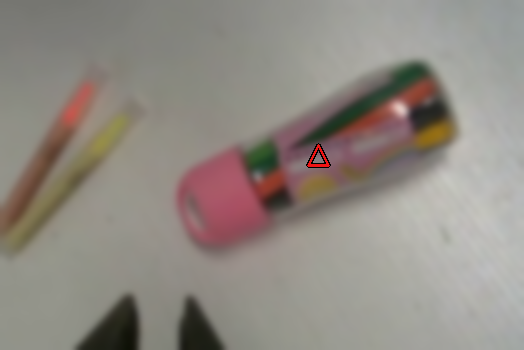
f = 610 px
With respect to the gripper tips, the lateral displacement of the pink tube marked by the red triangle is 0.067 meters right.
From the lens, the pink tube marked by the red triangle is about 0.278 meters away.
